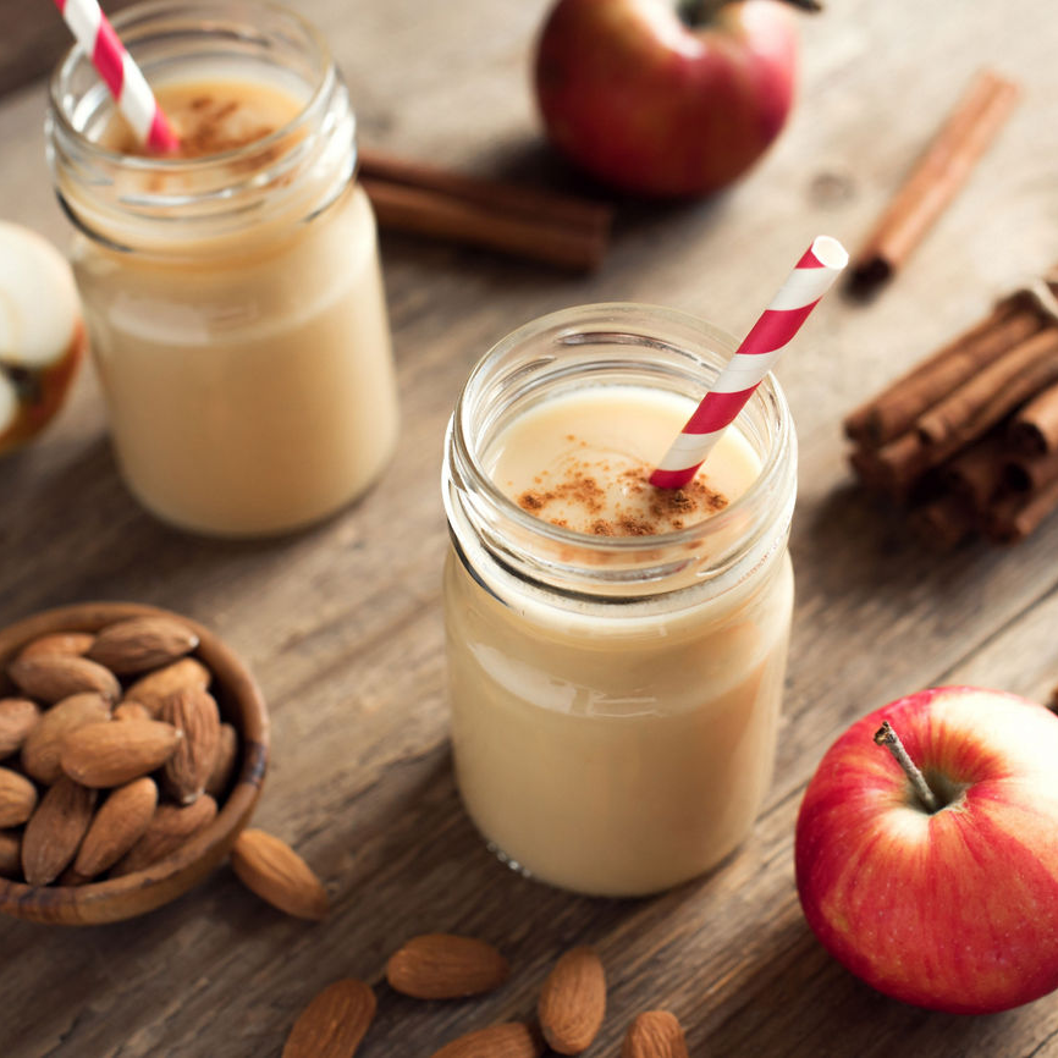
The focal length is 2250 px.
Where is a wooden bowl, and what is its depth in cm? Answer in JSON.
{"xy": [111, 891], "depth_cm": 49.9}
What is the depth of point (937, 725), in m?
0.50
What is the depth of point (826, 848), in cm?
49.4
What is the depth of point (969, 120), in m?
0.69
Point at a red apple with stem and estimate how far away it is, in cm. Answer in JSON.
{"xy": [964, 850], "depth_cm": 47.6}
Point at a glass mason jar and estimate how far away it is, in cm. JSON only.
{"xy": [613, 628], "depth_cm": 46.9}
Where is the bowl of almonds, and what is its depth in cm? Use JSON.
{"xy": [86, 762], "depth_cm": 50.9}
